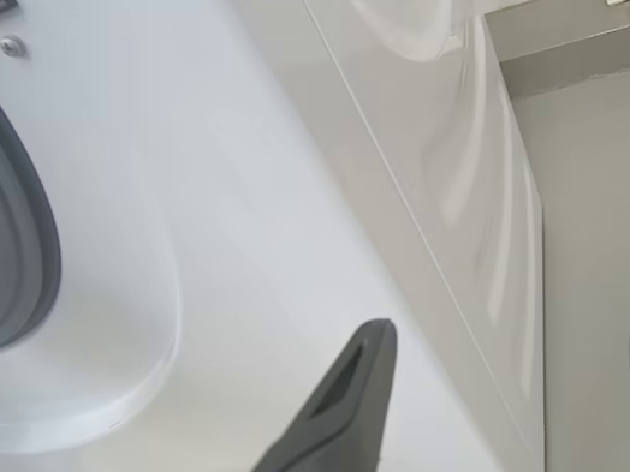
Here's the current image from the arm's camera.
> Range to the spot at pixel (367, 137)? No need to be exact. Say it as you would aloud.
eleven inches
> Please tell me whether the spot at pixel (174, 372) or the spot at pixel (348, 217) is farther from the camera.
the spot at pixel (174, 372)
> For this image, is the camera closer to the spot at pixel (492, 334) or not, when compared with the spot at pixel (40, 83)?
no
> distance the spot at pixel (174, 372) and the spot at pixel (367, 137)
No need to be exact. Say it as you would aloud.
seven inches
> Is the spot at pixel (125, 418) more distant from the camera than 40 inches?
no
> From this vantage point, how far off is the spot at pixel (177, 352)? No need to be exact. Say it as you would aloud.
thirteen inches
> Can you measure the spot at pixel (177, 352) to the spot at pixel (348, 217)? No need to be exact. Say it as you would aloud.
six inches
